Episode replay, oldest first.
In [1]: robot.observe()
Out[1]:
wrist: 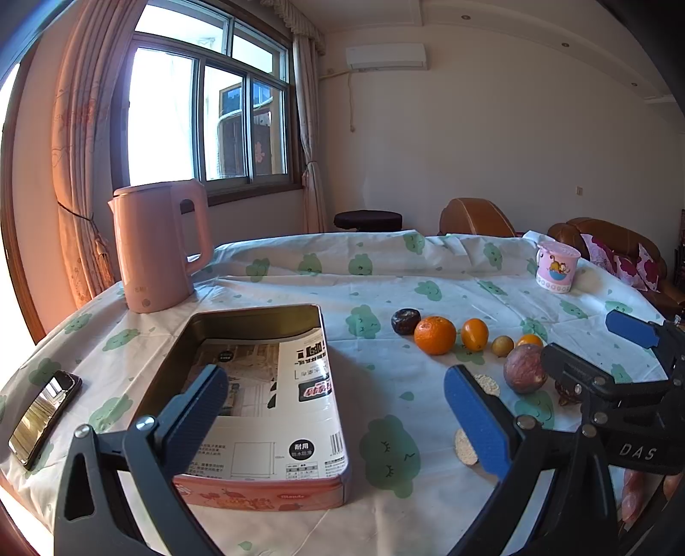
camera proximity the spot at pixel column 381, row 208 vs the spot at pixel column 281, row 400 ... spot at pixel column 281, row 400
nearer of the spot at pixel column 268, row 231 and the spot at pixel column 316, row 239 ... spot at pixel column 316, row 239
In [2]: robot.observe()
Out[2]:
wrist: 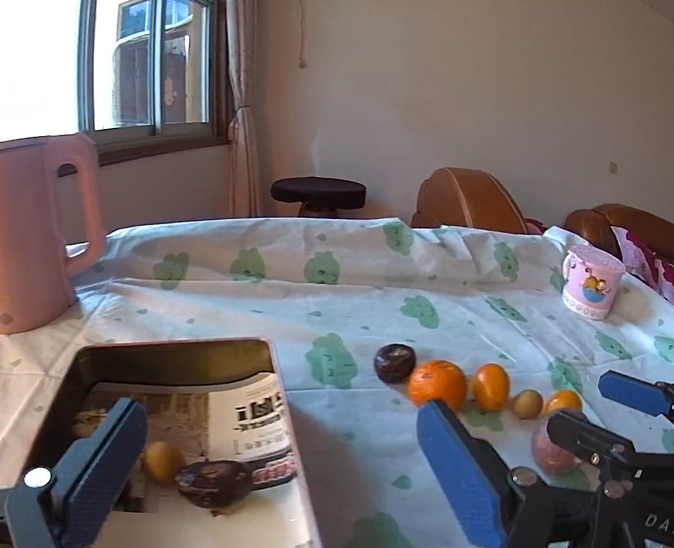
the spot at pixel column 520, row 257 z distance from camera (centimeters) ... 51.8
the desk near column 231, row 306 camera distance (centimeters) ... 36.7
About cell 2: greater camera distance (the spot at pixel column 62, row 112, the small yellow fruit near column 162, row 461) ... spot at pixel column 62, row 112
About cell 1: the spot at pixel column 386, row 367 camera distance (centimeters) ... 25.4
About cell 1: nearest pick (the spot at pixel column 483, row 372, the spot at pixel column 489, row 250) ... spot at pixel column 483, row 372
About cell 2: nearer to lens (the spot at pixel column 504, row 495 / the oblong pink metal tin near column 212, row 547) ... spot at pixel column 504, row 495
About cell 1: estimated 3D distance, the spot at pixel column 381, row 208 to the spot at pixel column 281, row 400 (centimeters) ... 256.1
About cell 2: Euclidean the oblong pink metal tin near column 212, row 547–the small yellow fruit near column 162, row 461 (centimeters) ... 5.8
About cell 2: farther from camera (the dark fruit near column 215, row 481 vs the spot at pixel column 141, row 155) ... spot at pixel column 141, row 155
